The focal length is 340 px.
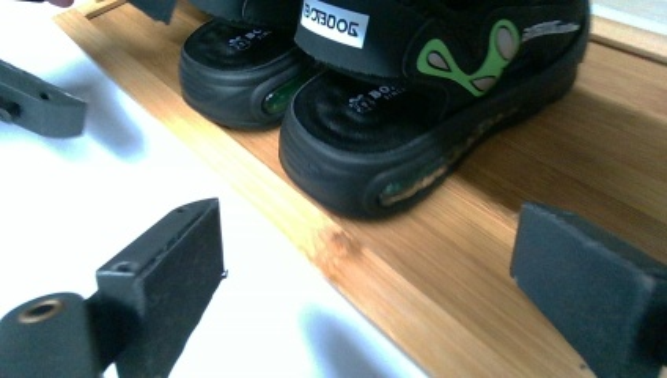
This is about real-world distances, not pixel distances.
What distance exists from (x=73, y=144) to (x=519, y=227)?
23.4cm

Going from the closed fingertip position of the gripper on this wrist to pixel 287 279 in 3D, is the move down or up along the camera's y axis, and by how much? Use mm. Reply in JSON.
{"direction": "down", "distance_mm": 31}

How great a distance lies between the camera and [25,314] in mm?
51

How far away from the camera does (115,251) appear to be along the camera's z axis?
0.156 meters

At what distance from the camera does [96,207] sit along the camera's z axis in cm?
17.1

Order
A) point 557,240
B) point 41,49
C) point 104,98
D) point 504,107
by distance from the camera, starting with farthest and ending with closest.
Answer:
point 41,49
point 104,98
point 504,107
point 557,240

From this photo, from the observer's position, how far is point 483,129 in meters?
0.150

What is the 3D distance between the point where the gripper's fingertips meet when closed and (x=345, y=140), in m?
0.032

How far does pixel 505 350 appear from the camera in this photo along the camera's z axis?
0.114m

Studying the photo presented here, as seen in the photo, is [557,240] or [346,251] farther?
[346,251]

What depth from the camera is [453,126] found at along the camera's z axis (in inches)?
5.37

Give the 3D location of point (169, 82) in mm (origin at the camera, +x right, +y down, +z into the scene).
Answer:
(-104, -68, 217)

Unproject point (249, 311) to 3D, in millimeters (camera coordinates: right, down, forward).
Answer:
(-33, 48, 134)

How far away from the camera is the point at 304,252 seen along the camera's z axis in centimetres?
13.8

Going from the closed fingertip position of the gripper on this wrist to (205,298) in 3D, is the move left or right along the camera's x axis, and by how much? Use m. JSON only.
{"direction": "left", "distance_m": 0.039}

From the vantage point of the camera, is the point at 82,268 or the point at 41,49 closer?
the point at 82,268

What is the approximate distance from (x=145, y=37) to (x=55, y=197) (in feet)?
0.454

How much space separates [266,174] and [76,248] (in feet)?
0.314

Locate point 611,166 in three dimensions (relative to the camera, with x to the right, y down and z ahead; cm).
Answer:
(12.4, -1.0, 15.1)

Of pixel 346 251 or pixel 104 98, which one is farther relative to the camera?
pixel 104 98

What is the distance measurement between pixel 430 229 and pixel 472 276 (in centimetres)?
2.4

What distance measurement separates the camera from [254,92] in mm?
167

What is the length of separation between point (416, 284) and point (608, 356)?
70 millimetres

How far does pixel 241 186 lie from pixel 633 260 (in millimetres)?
139

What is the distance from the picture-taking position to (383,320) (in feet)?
0.394

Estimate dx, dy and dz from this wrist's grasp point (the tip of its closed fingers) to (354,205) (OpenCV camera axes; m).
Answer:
(0.000, 0.000, 0.023)

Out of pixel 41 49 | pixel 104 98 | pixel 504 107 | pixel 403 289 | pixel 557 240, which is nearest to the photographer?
pixel 557 240
